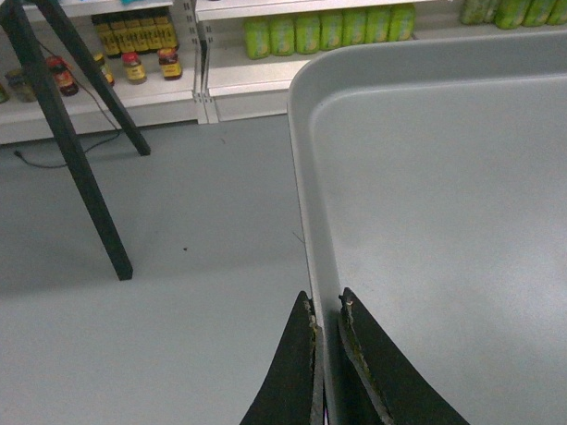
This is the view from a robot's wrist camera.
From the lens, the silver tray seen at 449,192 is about 5.1 in away.
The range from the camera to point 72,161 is 35.2 in.
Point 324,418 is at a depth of 3.1 in.
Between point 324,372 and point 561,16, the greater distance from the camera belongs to point 561,16.
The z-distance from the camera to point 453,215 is 4.8 in.
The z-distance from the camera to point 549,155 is 5.3 in.
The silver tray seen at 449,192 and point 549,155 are 1.7 in apart.
